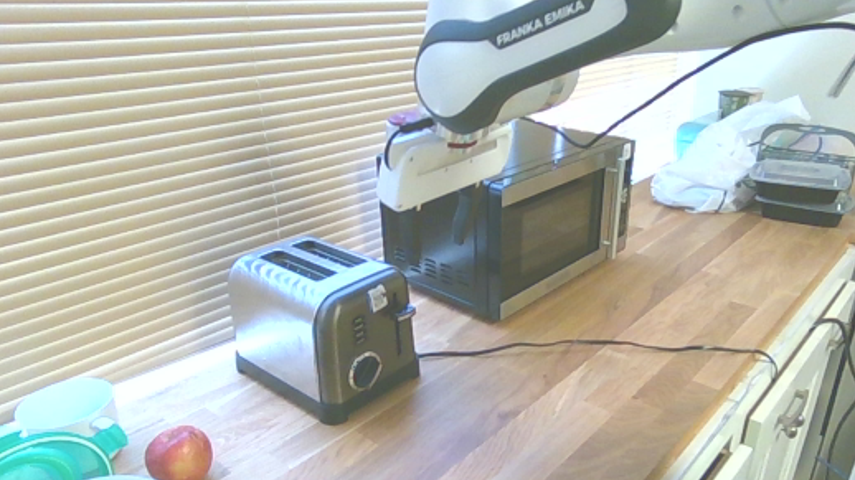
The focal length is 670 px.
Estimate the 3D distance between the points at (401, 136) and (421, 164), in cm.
4.2
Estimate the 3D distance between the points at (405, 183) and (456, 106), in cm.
16.1
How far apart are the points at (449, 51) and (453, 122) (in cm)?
6.1
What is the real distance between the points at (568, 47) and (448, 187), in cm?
30.3
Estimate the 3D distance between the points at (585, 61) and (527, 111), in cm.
13.2
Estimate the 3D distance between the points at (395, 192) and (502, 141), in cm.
17.7
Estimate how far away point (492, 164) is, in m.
0.847
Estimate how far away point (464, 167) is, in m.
0.805
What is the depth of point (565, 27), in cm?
51.8
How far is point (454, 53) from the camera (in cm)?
57.6
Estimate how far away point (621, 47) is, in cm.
50.6
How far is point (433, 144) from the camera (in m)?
0.741
